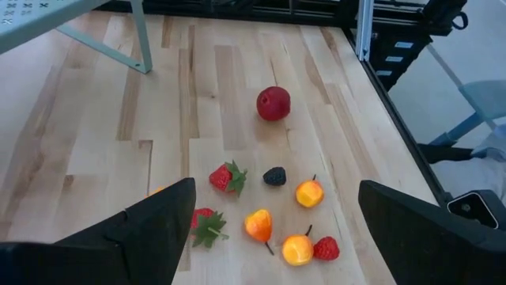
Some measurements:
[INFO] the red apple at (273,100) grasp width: 4.4 cm
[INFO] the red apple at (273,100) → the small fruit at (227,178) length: 12.3 cm
